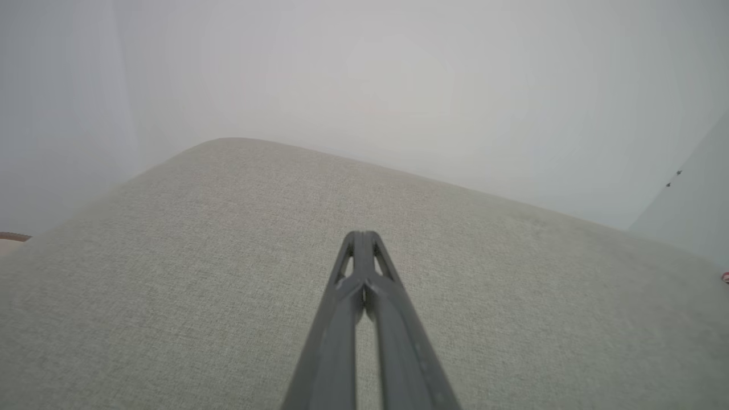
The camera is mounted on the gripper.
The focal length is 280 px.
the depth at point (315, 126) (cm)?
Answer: 66.9 cm.
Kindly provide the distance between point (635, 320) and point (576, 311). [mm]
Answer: 64 mm.
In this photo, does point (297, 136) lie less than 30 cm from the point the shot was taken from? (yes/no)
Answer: No.
